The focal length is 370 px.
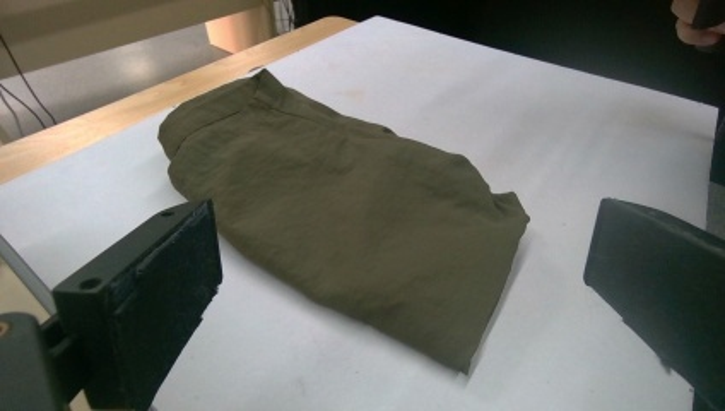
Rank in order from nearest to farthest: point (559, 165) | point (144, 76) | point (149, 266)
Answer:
point (149, 266)
point (559, 165)
point (144, 76)

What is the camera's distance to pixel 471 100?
0.44 meters

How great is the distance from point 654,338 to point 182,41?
8.502 ft

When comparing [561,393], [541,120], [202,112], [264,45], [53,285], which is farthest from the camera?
[264,45]

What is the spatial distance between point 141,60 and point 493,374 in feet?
7.83

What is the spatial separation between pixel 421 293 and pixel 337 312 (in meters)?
0.06

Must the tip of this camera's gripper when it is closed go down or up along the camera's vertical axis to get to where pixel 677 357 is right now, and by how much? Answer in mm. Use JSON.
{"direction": "down", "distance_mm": 27}

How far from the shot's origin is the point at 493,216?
0.885ft

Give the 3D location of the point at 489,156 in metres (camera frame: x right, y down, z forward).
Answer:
(0.125, -0.048, 0.364)

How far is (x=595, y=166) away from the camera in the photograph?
357 mm

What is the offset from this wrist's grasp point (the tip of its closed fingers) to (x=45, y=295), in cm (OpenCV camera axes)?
(-13.1, 3.2, 2.9)

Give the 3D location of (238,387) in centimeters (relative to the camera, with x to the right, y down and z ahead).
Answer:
(-6.9, 10.2, 20.6)

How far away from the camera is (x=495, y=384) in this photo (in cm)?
21.1

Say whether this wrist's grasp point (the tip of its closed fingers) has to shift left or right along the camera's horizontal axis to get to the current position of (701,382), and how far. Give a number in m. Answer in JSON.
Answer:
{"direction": "right", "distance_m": 0.051}

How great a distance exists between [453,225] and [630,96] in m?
0.36

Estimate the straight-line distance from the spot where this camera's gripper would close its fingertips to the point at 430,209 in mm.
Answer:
165

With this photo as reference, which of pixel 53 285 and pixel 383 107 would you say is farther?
pixel 383 107

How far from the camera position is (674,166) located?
359 millimetres

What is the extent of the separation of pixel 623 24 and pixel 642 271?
72.5cm

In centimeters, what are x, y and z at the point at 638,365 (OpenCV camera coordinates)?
(16.6, 9.6, 22.1)

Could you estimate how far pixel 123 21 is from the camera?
1193 mm

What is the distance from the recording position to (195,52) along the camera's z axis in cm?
208.8

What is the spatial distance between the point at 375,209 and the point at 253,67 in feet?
1.24

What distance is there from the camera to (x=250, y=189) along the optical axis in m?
0.27

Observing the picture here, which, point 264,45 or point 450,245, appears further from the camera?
point 264,45

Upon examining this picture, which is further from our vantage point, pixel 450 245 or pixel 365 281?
pixel 450 245

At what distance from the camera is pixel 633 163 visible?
36.1 cm
